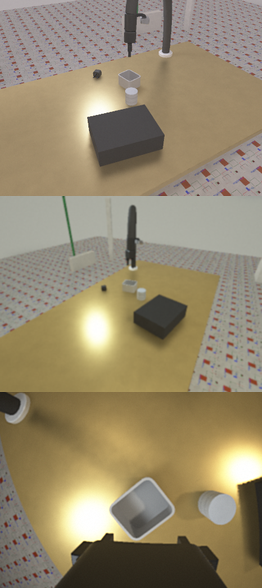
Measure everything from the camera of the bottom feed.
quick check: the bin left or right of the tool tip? Left
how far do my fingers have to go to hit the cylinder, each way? 13.1 cm to the right, 1.2 cm up, 12.6 cm forward
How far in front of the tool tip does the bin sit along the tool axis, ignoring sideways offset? 18.7 cm
